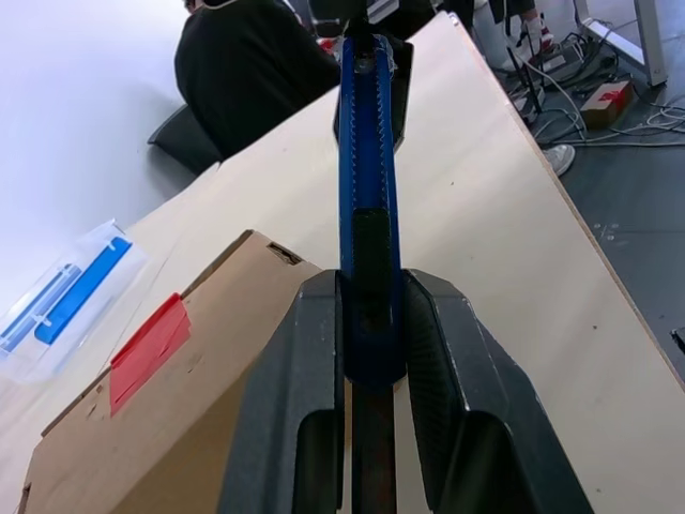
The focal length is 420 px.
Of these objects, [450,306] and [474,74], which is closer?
[450,306]

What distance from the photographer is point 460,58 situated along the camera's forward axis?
1.539ft

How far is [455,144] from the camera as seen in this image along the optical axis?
32.2 centimetres

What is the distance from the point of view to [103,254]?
592mm

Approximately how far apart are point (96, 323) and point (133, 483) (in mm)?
474

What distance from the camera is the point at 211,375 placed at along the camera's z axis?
15.2cm

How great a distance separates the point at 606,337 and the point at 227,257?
173 millimetres

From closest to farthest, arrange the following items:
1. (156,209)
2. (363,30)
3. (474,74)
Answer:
(363,30) < (474,74) < (156,209)

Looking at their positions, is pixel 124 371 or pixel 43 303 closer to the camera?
pixel 124 371

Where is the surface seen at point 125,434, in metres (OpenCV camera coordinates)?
(-0.080, 0.066, 0.157)

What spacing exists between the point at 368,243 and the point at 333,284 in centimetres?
1.6

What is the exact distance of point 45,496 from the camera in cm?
15.4

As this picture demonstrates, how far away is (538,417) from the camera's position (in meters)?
0.060

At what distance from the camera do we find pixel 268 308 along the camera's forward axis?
164 mm

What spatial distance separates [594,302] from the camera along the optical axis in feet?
0.526

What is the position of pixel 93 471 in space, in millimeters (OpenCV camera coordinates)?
(-88, 77, 150)

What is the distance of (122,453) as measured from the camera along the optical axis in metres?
0.149

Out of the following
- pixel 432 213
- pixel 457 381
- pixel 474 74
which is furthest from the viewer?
pixel 474 74

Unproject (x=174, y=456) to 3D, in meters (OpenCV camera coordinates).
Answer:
(-0.053, 0.064, 0.135)

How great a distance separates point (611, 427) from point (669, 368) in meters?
0.027

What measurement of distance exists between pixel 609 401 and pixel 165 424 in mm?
146

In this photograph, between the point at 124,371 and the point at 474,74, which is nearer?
the point at 124,371

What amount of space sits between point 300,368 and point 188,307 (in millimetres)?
158
